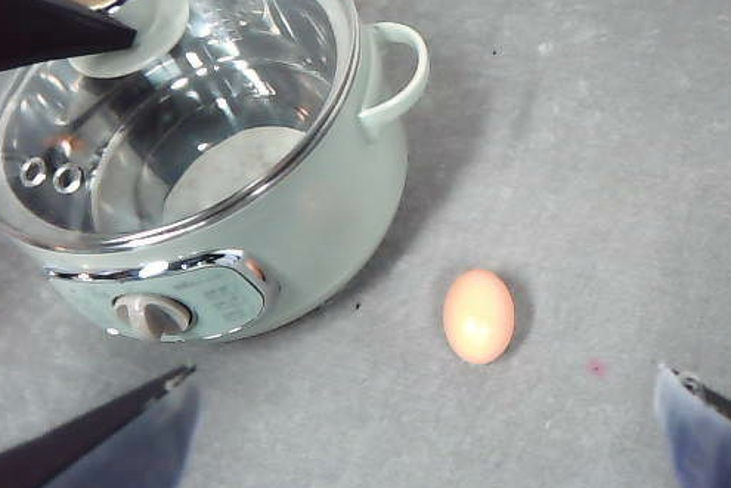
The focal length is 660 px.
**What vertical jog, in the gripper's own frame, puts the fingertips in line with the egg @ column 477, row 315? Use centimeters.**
10.0 centimeters down

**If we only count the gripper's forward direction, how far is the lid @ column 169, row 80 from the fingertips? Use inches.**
About 13.7 inches

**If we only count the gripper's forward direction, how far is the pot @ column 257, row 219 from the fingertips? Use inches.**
About 8.2 inches

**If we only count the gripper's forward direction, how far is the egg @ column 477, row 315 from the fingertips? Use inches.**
About 9.1 inches

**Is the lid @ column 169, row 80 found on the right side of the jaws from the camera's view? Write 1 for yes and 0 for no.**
0

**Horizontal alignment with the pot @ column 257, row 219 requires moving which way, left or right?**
Left

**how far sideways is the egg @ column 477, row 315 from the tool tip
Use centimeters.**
2.0 centimeters to the right

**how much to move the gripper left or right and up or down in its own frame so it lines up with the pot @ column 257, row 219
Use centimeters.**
9.5 centimeters to the left and 3.4 centimeters down

